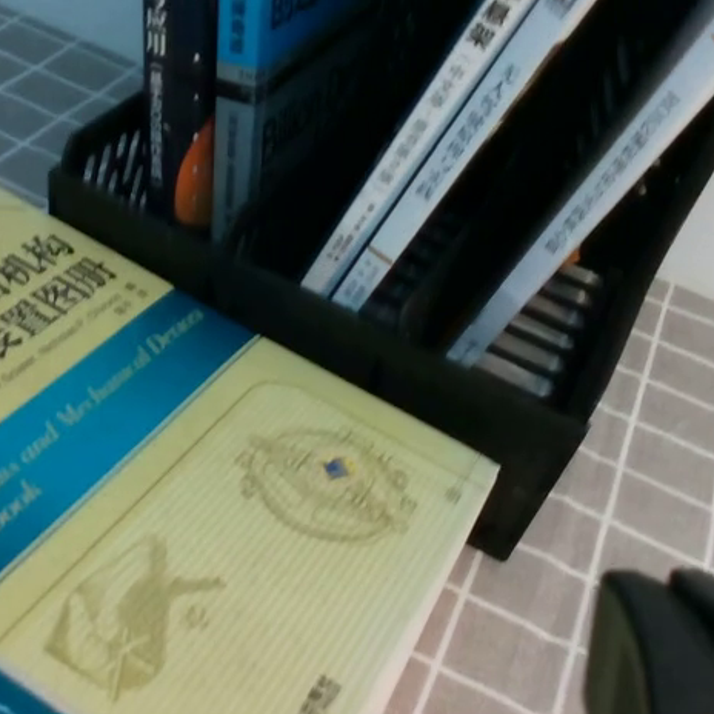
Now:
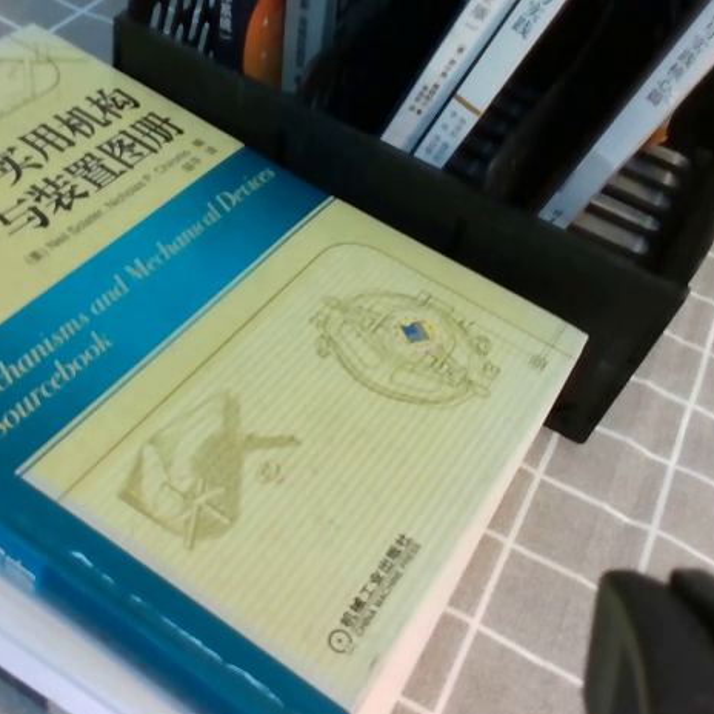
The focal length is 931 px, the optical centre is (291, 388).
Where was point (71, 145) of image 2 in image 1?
[6, 293]
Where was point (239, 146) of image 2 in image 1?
[169, 289]
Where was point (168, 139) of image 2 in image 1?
[101, 283]
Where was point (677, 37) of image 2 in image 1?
[570, 194]
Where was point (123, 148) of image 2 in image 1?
[57, 294]
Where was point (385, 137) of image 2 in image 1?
[305, 282]
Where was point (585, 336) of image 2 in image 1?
[497, 466]
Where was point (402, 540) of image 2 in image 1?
[323, 682]
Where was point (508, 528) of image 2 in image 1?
[435, 650]
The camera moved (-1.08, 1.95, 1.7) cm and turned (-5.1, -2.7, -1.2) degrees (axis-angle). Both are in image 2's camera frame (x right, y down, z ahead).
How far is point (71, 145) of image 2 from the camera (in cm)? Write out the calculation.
In image 1: (6, 293)
Lens distortion: small
Without the rotation = (6, 293) rotated by (5.1, 2.7, 1.2) degrees = (53, 205)
Disparity in y = 205 - 145 = 60 px
Pixels from centre = 205 - 388 = -183 px
Depth = (focal length * move down - pixels from centre * move ahead) / disparity = (931 * 1.95 - (-183) * 1.7) / 60 = (1815.45 - (-311.1)) / 60 = 2126.55 / 60 = 35.4 cm
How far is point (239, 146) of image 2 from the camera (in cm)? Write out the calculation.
In image 1: (169, 289)
Lens distortion: small
Without the rotation = (169, 289) rotated by (5.1, 2.7, 1.2) degrees = (215, 203)
Disparity in y = 203 - 146 = 57 px
Pixels from centre = 203 - 388 = -185 px
Depth = (focal length * move down - pixels from centre * move ahead) / disparity = (931 * 1.95 - (-185) * 1.7) / 57 = (1815.45 - (-314.5)) / 57 = 2129.95 / 57 = 37.4 cm
